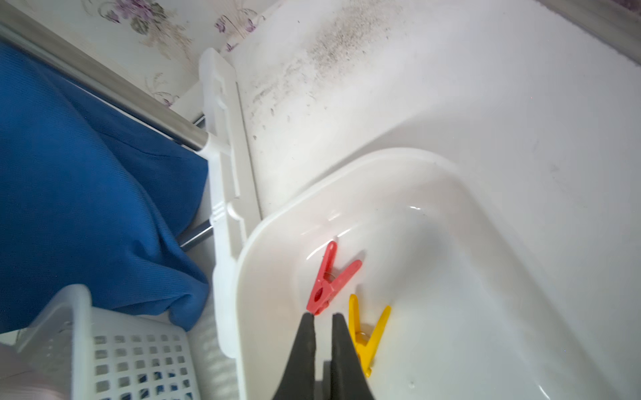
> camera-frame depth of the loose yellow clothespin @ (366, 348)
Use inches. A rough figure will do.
I'd say 6 inches.
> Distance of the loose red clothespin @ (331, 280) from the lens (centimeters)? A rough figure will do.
It's 19 centimeters away.
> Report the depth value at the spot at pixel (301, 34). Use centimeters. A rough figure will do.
It's about 32 centimeters away.
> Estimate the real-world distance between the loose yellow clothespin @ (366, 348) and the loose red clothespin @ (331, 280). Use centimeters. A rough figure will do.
Somewhere around 5 centimeters.
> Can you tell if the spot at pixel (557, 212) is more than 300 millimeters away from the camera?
No.
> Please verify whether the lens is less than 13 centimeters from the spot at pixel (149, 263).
No.
